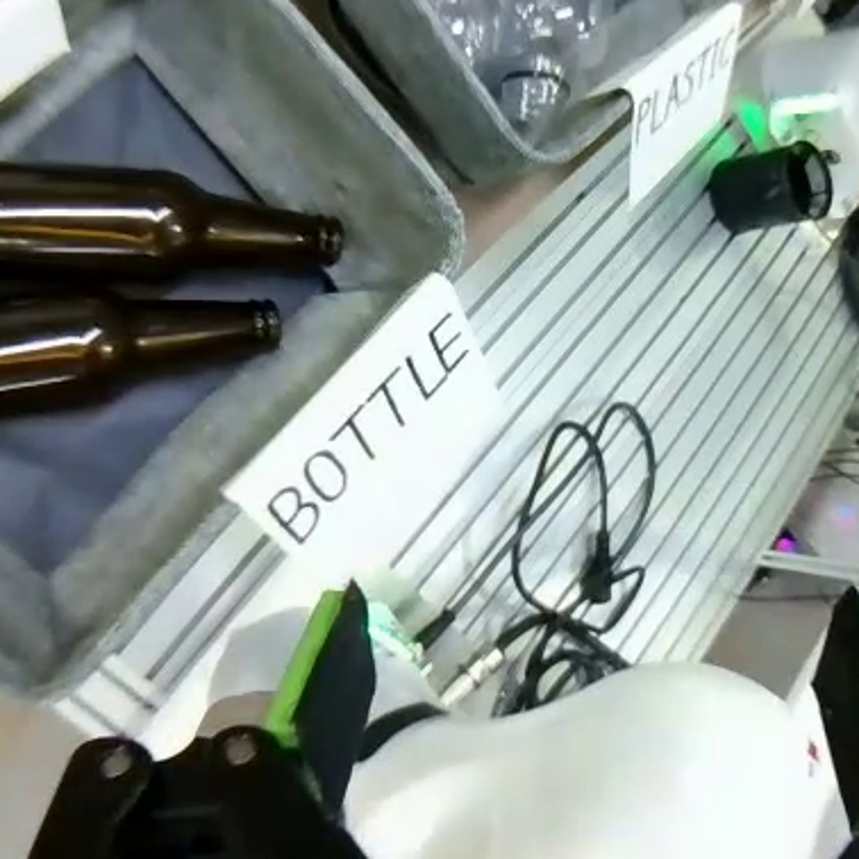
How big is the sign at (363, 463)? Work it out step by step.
Real size ≈ 12.8 cm
Edges: (282, 549), (477, 343)
Size in the image = √((477 - 282)² + (549 - 343)²) = 284 px
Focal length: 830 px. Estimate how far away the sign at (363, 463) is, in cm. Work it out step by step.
Distance from the camera = focal length × real size / size in the image = 830 × 12.8 / 284 = 37.4 cm
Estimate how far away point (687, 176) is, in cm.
79.8
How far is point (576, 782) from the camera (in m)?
0.319
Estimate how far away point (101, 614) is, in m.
0.309
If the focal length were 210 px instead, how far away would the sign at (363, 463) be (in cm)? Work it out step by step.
Distance from the camera = focal length × real size / size in the image = 210 × 12.8 / 284 = 9.5 cm
